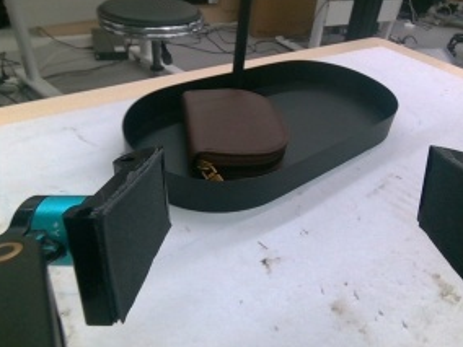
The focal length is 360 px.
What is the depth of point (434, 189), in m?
0.098
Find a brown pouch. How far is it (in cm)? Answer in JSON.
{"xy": [235, 126], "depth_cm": 30.1}
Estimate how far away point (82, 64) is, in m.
1.854
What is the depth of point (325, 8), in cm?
208.2
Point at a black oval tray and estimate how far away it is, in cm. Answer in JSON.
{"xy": [335, 105], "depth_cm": 42.3}
